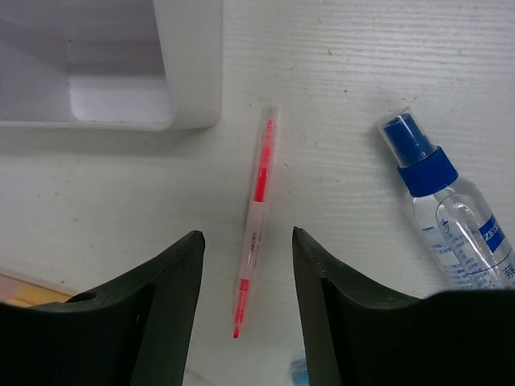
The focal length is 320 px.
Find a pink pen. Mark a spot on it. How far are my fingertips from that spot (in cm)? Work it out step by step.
Where the fingertips would meet: pixel (247, 236), depth ~ 14.9 cm
Pink pen: pixel (256, 211), depth ~ 18.7 cm
Forward = object depth - fingertip depth = 18.7 - 14.9 = 3.8 cm
Right of the fingertips ~ 0.4 cm
Down from the fingertips ~ -1.0 cm
Straight-line distance = sqrt(forward**2 + right**2 + down**2) = sqrt(3.8**2 + 0.4**2 + (-1.0)**2) = 3.9 cm
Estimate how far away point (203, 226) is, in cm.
19.4
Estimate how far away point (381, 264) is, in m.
0.184
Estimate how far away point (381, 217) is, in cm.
17.8
